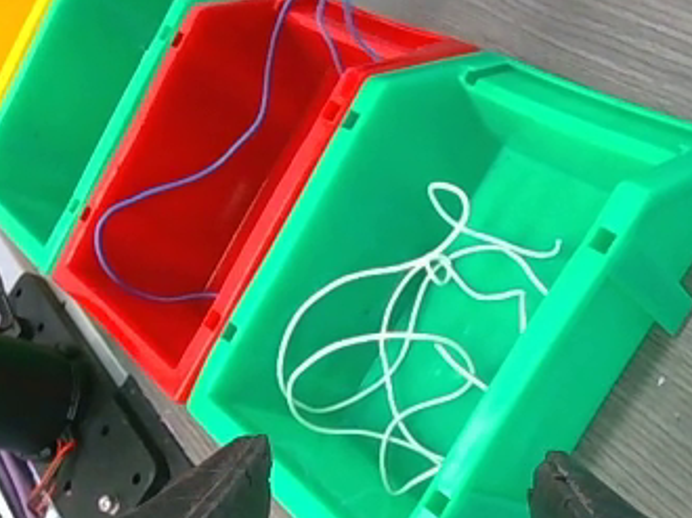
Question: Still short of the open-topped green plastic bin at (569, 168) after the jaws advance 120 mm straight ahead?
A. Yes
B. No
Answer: A.

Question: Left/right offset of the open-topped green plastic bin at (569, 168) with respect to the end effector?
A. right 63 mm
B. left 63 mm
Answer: A.

